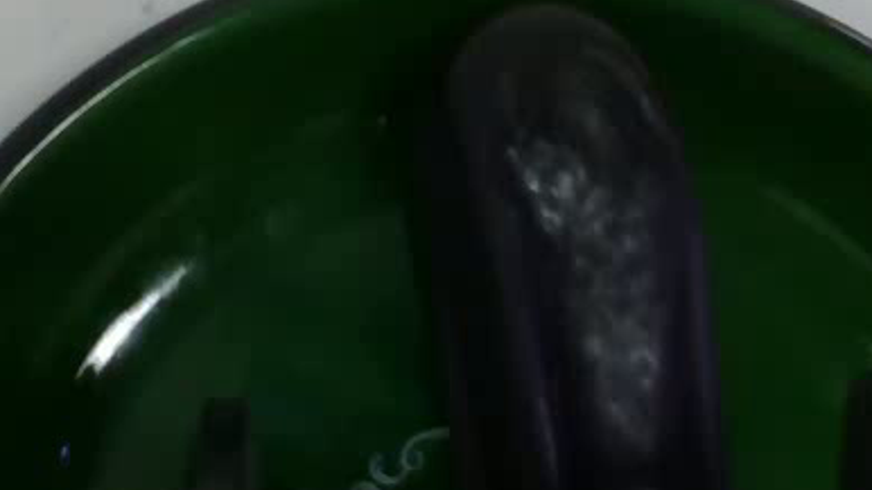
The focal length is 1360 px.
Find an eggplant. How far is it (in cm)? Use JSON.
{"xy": [595, 339], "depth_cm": 19.2}
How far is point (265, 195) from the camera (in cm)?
23.2
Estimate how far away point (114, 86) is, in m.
0.210
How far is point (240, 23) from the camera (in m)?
0.212
